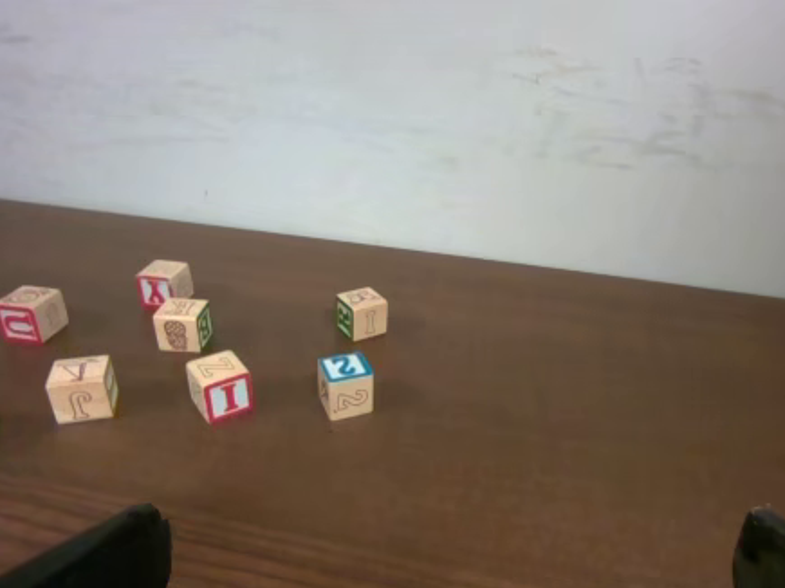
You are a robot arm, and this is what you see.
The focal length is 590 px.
Prompt: Which vertical line of a 3x3 composition grid lies farther from the red-faced cube @ (x=221, y=381): left or right?
Response: right

Prompt: If a marble started at the red-faced cube @ (x=221, y=381) and rolled straight toward the left edge of the photo, would it cross the photo's centre line?
Response: no

